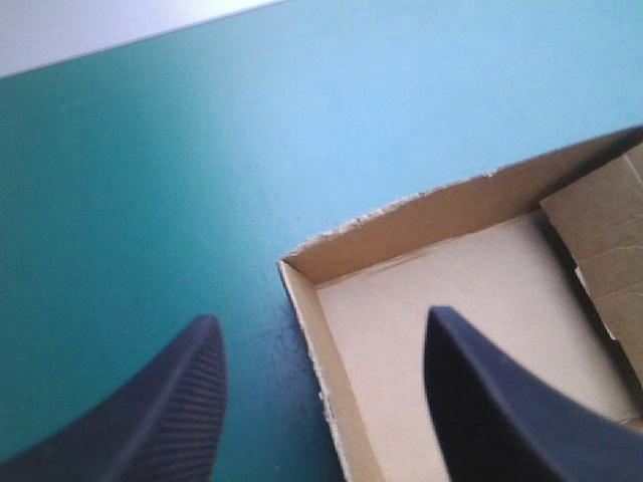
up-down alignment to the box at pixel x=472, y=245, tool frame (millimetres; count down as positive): 104
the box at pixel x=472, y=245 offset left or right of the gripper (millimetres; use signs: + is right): 135
